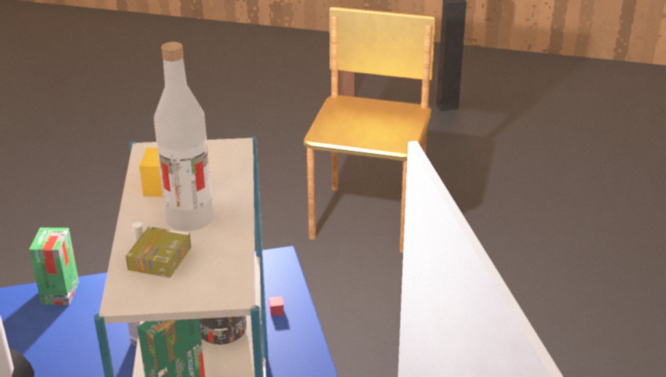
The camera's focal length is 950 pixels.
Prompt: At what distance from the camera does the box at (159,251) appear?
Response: roughly 1.42 metres

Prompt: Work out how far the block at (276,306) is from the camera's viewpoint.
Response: roughly 2.16 metres

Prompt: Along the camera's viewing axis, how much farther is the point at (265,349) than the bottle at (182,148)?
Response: roughly 0.60 metres

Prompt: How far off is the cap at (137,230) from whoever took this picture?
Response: roughly 1.47 metres

